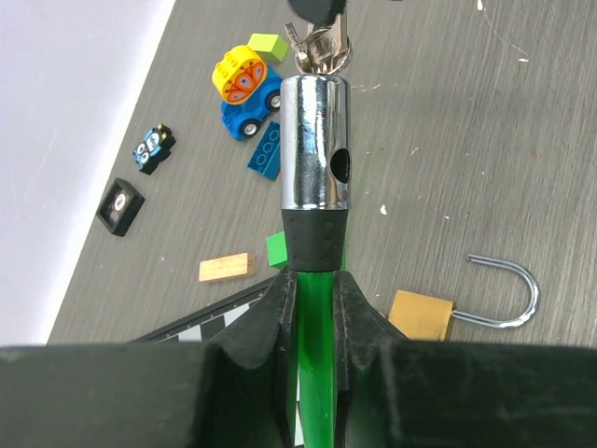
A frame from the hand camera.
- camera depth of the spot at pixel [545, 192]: 12.3 inches
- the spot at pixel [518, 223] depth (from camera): 12.5 inches
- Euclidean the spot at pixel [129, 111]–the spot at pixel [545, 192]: 25.9 inches
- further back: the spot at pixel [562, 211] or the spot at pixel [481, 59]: The spot at pixel [481, 59]
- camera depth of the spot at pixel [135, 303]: 22.3 inches
